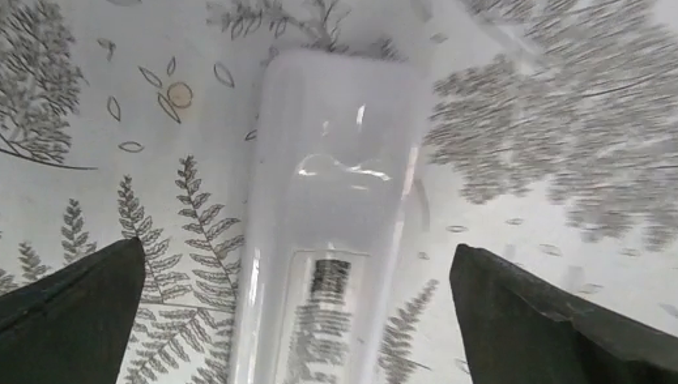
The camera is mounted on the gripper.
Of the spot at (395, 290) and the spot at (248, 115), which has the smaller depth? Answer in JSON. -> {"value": "spot at (248, 115)"}
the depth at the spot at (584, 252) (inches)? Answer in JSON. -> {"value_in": 8.3}
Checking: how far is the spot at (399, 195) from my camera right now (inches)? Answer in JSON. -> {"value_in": 7.4}
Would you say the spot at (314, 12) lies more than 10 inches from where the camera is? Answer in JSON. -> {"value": false}
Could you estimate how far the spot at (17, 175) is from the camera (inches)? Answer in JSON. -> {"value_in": 6.3}
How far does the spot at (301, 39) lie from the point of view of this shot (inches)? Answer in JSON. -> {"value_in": 6.5}
